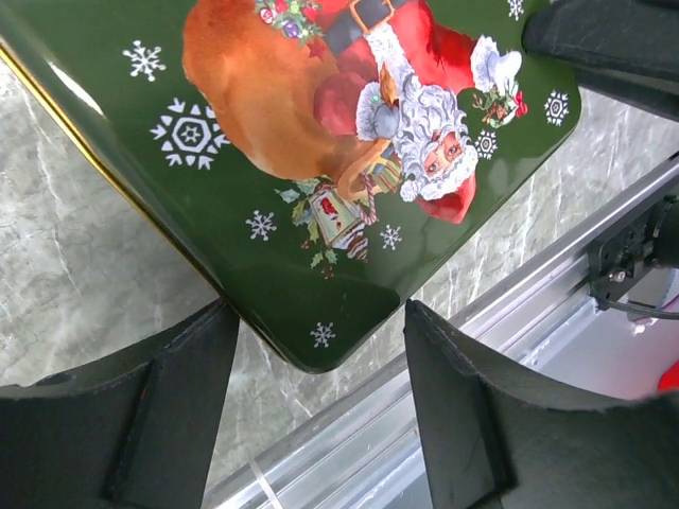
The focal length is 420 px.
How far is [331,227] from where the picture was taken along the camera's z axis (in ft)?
0.421

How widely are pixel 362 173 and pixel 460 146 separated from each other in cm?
4.4

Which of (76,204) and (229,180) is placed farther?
(76,204)

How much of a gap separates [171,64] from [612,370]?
473mm

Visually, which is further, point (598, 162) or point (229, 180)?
point (598, 162)

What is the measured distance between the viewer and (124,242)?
0.164m

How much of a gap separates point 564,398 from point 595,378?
0.407 meters

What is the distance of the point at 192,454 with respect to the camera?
4.09 inches

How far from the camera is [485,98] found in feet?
0.493

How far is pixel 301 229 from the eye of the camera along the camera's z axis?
0.406ft

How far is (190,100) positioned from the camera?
10.1 centimetres

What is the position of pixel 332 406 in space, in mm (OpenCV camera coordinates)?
(-3, 86, 239)

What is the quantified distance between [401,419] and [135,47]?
9.90 inches

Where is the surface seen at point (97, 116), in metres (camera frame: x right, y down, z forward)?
(-0.054, -0.032, 0.093)

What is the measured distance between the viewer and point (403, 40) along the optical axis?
0.128m

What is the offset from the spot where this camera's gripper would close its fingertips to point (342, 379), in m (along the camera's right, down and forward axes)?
(0.008, 0.052, 0.089)

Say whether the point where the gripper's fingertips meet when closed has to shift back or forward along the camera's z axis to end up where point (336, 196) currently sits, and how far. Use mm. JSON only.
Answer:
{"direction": "back", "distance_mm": 22}

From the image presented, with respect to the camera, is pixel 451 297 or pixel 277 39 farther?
pixel 451 297

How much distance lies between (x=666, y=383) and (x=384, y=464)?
40.9 centimetres

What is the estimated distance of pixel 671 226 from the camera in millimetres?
356

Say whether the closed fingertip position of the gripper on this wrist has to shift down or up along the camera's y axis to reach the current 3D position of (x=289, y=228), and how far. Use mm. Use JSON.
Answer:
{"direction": "up", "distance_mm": 26}

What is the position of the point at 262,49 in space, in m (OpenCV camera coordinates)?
(-0.020, -0.054, 0.107)

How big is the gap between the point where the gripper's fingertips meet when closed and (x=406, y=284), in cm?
3.2

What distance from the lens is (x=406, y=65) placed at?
130 millimetres

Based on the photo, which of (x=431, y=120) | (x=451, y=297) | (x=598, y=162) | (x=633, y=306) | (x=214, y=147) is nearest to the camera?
(x=214, y=147)

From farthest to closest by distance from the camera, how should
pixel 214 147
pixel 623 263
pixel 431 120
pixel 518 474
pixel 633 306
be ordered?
pixel 633 306 → pixel 623 263 → pixel 431 120 → pixel 214 147 → pixel 518 474

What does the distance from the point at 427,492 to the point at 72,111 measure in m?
0.319
